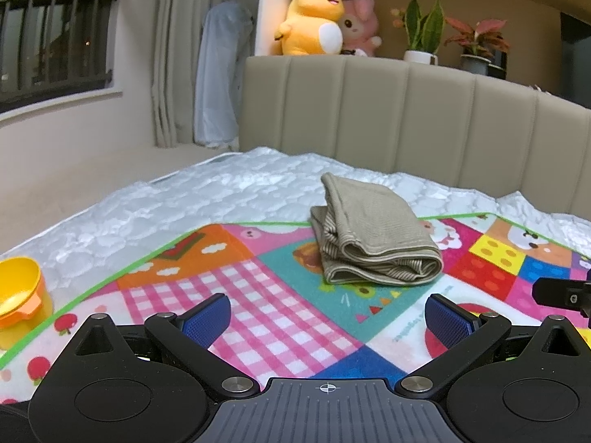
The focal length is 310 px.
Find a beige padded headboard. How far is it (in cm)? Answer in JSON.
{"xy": [448, 124], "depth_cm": 74.2}
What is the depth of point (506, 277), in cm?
41.0
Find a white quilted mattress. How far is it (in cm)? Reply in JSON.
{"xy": [212, 198], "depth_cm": 59.3}
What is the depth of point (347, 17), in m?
1.080
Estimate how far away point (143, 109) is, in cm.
132.3
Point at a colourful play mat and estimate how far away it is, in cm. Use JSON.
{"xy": [261, 312], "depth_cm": 30.5}
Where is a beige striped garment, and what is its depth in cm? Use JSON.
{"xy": [373, 234], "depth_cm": 39.2}
